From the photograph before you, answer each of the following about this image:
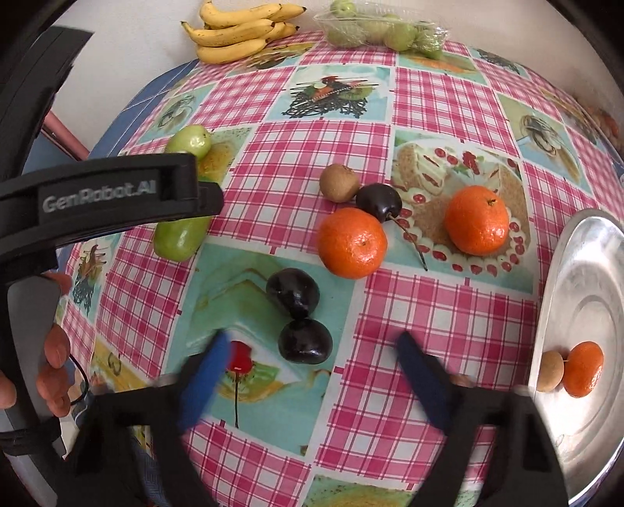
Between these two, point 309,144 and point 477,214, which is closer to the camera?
point 477,214

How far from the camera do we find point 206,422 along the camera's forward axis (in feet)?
0.40

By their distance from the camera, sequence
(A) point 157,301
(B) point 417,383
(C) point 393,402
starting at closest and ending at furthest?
1. (B) point 417,383
2. (C) point 393,402
3. (A) point 157,301

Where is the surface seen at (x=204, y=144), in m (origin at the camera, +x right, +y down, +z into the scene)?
(-0.095, -0.110, 0.178)

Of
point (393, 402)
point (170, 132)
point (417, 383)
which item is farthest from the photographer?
point (170, 132)

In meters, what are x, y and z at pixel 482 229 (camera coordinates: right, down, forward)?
(0.086, -0.020, 0.097)

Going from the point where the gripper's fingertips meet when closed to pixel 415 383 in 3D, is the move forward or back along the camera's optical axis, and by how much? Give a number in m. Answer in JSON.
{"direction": "back", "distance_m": 0.047}

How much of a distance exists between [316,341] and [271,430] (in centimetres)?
6.5

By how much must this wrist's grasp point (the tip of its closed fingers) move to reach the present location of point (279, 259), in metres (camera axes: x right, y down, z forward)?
(-0.021, -0.042, 0.018)

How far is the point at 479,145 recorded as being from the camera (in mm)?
141

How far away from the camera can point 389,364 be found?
0.12 metres

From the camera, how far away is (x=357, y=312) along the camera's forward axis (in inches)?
5.02

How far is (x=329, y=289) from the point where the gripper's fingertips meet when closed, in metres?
0.03

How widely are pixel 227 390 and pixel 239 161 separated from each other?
0.18m

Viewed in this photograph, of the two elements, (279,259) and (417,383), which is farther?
(279,259)

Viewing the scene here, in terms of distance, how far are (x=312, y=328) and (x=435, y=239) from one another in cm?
8.9

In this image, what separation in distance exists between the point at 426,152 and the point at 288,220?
115 mm

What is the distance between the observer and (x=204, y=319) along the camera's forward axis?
145 mm

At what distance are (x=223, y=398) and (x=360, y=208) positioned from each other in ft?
0.46

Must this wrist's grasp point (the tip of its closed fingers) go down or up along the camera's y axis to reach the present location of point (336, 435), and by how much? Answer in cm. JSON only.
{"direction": "down", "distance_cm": 5.5}

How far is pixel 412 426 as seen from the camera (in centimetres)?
10.0

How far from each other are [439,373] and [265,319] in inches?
3.87

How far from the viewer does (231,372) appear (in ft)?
0.42

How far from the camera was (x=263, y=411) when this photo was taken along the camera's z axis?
0.12 metres

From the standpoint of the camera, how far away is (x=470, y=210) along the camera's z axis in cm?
10.0

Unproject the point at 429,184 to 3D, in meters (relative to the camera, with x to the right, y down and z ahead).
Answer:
(0.081, -0.057, 0.142)

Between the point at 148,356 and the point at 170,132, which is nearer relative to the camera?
the point at 148,356
